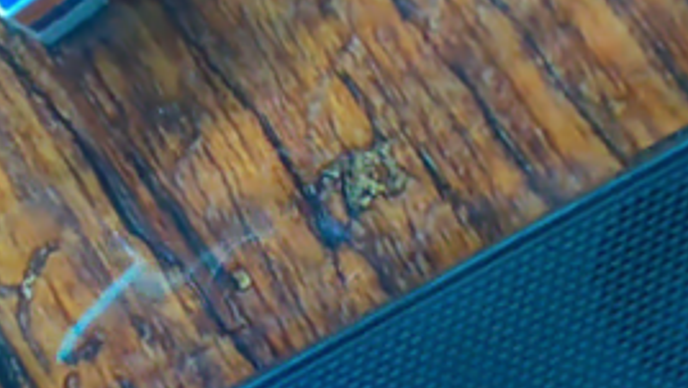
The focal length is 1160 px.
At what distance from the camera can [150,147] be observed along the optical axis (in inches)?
12.65

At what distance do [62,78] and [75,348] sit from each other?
7.5cm

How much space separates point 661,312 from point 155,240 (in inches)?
5.36

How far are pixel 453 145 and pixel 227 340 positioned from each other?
0.084 m

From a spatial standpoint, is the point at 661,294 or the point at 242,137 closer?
the point at 661,294

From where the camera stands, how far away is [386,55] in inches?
12.76

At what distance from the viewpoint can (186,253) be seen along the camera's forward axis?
1.058 feet

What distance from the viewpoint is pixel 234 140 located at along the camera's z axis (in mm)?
323

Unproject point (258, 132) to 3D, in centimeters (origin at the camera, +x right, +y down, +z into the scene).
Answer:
(-2.4, -1.7, 32.3)

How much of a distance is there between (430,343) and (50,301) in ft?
0.375

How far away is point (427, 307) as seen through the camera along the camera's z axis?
27.1 cm

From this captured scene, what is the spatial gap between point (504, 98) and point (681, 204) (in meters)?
0.067

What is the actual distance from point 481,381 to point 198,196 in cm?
9.8

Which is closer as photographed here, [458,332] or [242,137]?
[458,332]

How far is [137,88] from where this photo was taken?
12.63 inches

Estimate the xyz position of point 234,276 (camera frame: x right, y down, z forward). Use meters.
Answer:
(-0.031, 0.023, 0.323)

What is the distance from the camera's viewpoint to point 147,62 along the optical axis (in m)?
0.321

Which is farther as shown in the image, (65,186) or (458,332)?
(65,186)

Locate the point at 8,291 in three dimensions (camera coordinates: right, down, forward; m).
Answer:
(-0.094, 0.027, 0.320)

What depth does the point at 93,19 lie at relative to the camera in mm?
319

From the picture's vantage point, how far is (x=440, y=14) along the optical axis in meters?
0.324
